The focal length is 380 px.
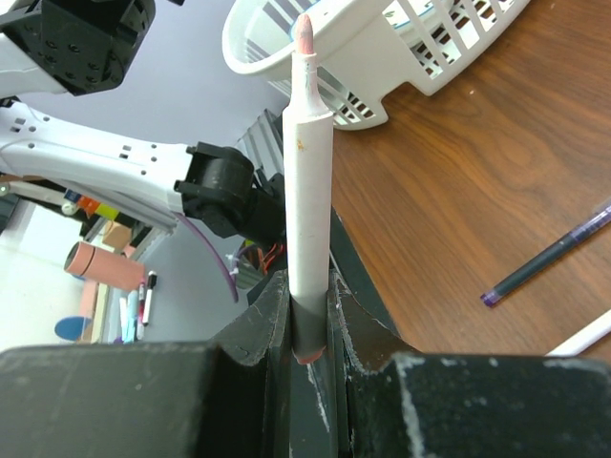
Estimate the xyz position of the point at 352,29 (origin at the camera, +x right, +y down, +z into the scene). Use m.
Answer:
(0.035, -0.180, 0.325)

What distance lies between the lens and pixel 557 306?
255 mm

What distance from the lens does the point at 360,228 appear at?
41.6cm

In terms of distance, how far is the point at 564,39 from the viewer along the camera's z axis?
33.4cm

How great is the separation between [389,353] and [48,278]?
2991 mm

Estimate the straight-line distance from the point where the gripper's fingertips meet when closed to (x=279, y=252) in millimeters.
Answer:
331

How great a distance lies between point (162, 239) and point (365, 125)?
0.530 metres

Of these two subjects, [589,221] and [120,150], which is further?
[120,150]

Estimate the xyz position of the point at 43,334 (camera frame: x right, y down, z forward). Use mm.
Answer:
(-1611, 594, 2214)

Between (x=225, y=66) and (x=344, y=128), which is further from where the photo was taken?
(x=225, y=66)

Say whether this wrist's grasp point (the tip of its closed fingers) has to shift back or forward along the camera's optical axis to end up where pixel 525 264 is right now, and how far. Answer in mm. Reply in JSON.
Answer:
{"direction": "forward", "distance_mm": 124}

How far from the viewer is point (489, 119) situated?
356mm

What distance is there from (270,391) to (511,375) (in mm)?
47

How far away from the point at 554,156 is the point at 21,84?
16.15 inches

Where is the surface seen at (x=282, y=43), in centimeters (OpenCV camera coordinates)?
(-4.8, -29.7, 57.8)

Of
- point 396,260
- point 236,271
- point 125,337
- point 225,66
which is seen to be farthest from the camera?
point 125,337

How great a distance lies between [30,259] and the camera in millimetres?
2470

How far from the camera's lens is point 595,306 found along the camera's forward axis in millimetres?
240

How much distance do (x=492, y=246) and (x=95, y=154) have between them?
0.386 meters

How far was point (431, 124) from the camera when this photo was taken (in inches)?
15.95

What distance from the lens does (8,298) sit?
87.84 inches

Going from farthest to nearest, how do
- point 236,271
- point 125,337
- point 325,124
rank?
1. point 125,337
2. point 236,271
3. point 325,124

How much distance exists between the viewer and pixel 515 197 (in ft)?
1.008

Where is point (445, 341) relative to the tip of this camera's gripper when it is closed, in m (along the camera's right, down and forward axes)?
(0.107, 0.067, 0.150)

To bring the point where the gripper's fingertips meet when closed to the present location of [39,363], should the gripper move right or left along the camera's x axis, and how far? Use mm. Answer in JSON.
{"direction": "left", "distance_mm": 23}

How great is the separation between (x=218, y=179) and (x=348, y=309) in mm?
326

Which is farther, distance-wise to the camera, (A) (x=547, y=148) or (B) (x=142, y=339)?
(B) (x=142, y=339)
